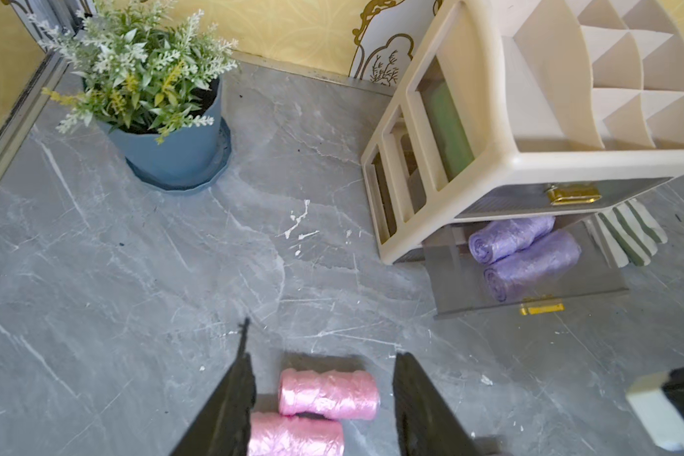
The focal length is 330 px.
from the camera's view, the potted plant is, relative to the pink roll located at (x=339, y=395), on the left.
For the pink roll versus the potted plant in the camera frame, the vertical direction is down.
